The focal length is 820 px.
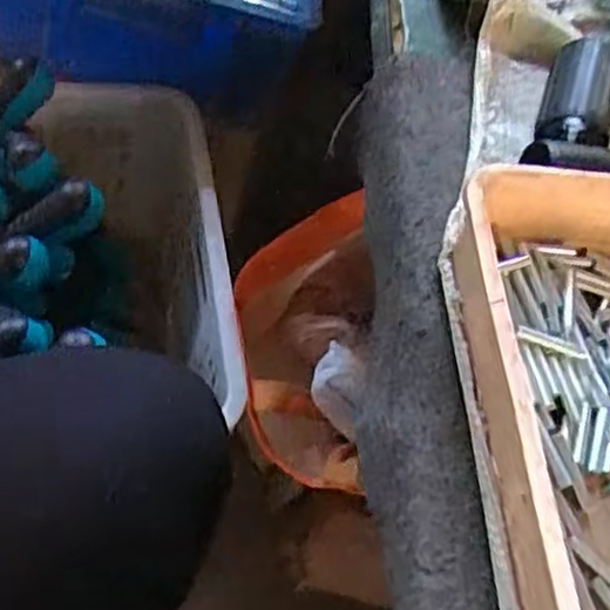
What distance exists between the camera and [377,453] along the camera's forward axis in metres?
0.34

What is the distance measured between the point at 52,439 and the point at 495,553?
12.19 inches

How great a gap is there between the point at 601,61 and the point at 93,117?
1.685ft

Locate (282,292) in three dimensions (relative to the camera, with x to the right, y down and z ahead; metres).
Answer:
(-0.019, -0.011, 0.683)

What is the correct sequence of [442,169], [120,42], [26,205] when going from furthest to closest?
[120,42]
[26,205]
[442,169]

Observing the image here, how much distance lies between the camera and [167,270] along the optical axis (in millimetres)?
931

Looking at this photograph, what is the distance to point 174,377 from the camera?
50.8cm

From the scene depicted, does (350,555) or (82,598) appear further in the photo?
(350,555)

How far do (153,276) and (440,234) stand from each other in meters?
0.61

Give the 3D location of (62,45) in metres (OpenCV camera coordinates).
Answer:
(-0.226, -0.242, 0.735)

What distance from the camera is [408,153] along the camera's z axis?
0.41m

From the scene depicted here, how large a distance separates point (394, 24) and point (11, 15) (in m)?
0.42

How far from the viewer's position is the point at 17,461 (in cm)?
50.8

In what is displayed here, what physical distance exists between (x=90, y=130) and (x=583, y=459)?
0.61 meters

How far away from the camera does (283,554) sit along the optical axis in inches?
31.24

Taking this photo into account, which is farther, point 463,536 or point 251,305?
point 251,305

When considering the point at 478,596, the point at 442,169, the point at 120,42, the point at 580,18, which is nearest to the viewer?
the point at 478,596

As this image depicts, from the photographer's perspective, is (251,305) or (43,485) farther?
(251,305)

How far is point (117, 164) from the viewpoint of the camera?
831mm

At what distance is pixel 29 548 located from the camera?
1.733ft

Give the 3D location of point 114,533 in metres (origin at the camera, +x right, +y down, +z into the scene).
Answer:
(-0.125, 0.149, 0.539)

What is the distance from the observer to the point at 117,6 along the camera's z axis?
68.6 cm

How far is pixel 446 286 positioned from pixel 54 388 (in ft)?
0.86
